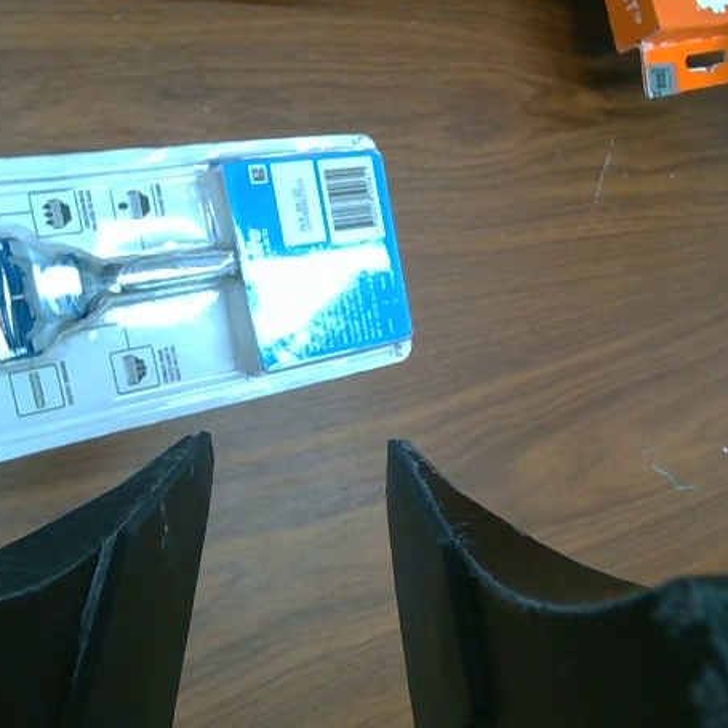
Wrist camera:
The side of the image the white-and-blue blister razor pack at [124, 288] must move toward to reach the orange pack at [696, 16] is the right.
The vertical direction in the picture that takes the orange pack at [696, 16] to the white-and-blue blister razor pack at [124, 288] is down.
